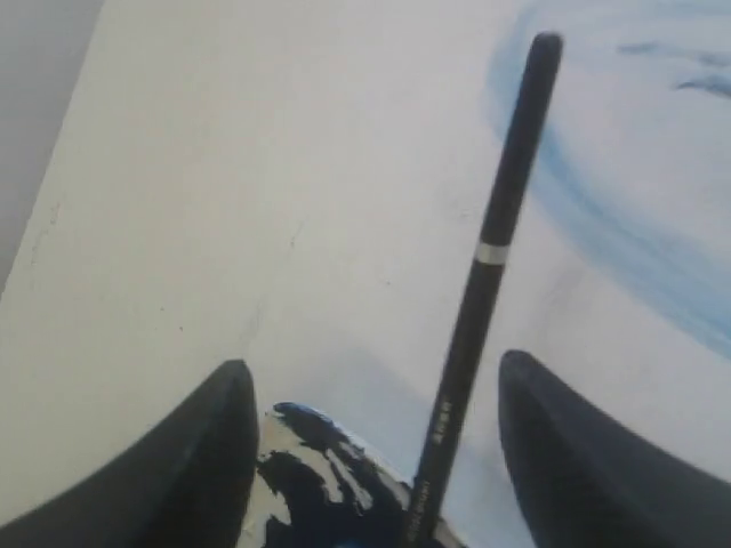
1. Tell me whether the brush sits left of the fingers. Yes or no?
no
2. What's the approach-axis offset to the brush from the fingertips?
~3.2 inches
